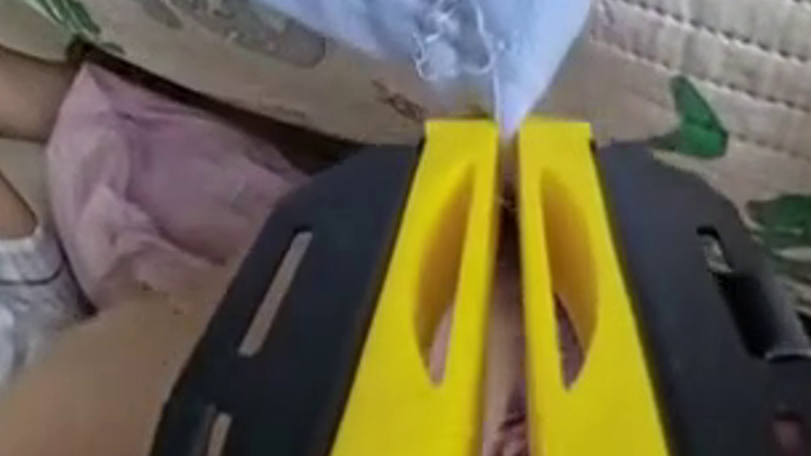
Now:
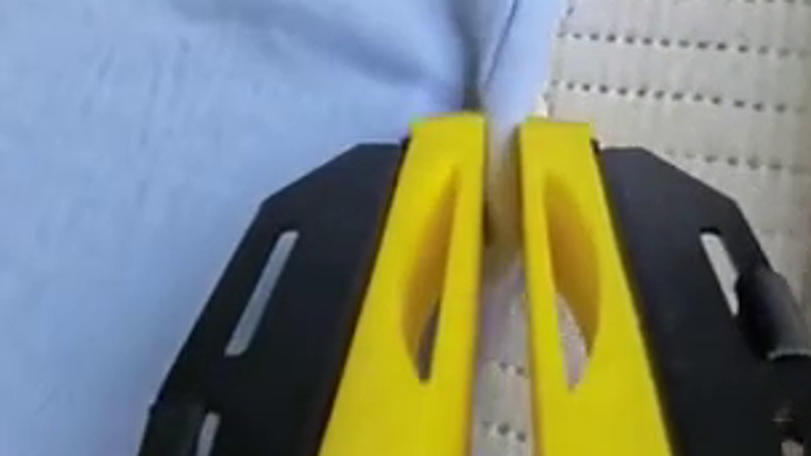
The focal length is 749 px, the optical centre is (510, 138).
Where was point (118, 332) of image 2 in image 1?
out of view
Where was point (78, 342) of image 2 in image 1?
out of view
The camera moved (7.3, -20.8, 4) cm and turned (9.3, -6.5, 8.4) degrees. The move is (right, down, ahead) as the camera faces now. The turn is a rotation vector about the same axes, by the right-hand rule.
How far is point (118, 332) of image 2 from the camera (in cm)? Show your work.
Match in image 1: out of view, so can't triangulate
Depth ≈ 20.4 cm
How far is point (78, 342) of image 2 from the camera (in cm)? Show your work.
Match in image 1: out of view, so can't triangulate
Depth ≈ 21.0 cm
